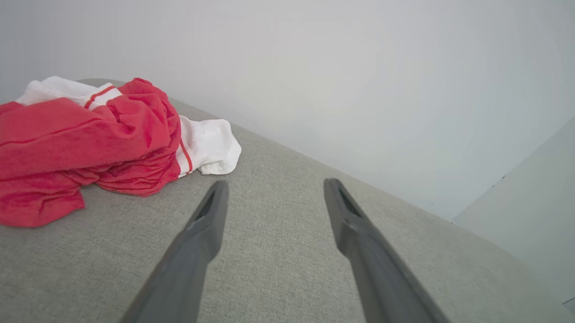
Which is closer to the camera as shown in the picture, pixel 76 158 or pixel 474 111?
pixel 76 158

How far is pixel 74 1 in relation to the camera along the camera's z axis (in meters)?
0.432

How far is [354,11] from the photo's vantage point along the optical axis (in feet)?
1.465

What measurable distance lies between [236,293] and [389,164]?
563mm

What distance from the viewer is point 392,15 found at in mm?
453

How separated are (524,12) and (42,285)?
0.803 meters

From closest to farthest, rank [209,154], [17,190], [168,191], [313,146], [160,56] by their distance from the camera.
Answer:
[17,190], [168,191], [209,154], [160,56], [313,146]

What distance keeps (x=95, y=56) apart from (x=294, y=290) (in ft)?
2.050

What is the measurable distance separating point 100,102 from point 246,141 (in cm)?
18.8

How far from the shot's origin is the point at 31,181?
162mm

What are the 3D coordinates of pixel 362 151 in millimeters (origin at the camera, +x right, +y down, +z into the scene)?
(192, -27, 623)

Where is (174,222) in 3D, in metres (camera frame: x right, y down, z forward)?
(-0.100, 0.054, 0.209)

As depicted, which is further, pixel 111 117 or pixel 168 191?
pixel 168 191

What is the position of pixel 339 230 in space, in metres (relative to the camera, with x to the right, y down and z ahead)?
(0.017, 0.023, 0.082)

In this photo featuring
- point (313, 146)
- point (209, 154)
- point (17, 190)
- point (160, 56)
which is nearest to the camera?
point (17, 190)

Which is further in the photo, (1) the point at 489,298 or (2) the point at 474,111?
(2) the point at 474,111

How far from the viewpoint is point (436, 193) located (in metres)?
0.711

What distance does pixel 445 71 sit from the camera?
0.517m

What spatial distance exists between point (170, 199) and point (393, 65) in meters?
0.501

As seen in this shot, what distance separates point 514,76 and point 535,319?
495mm

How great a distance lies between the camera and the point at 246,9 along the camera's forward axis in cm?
44.0

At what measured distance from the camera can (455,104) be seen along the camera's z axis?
560 mm

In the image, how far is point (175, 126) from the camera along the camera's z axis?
0.822ft
